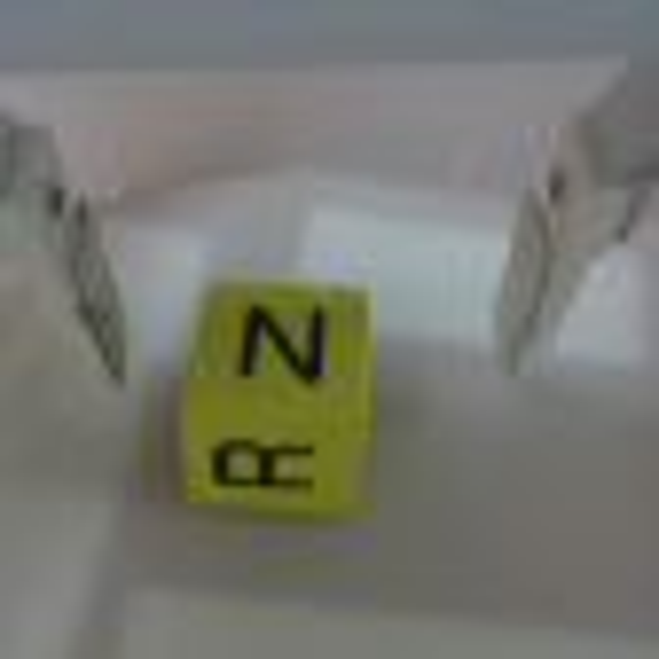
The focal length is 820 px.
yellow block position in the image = <286, 396>
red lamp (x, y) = no red lamp in this image
